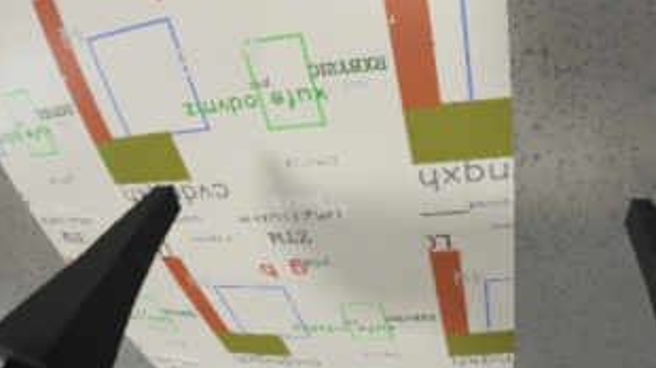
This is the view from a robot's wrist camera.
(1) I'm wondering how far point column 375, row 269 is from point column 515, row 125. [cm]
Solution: About 7.7 centimeters
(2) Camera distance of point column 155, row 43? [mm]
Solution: About 132 millimeters
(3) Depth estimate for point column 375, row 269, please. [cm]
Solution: About 17.4 centimeters
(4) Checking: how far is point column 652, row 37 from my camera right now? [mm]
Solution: About 99 millimeters
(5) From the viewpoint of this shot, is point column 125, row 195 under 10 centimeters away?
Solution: Nope
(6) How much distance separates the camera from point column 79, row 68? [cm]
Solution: About 14.4 centimeters
